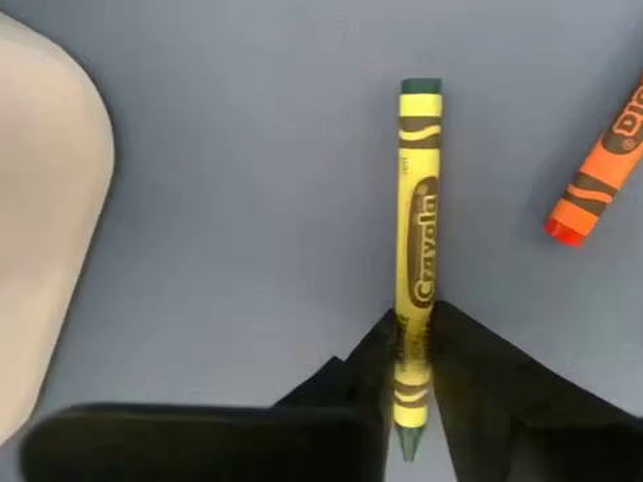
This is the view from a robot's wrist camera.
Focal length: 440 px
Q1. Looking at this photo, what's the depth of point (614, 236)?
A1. 0.088 metres

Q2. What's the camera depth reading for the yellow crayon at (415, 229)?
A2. 0.089 metres

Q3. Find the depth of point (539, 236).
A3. 0.092 metres

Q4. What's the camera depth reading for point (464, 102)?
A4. 0.087 metres

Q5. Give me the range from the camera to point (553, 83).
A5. 0.082 metres

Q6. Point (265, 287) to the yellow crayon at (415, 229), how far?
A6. 0.041 metres

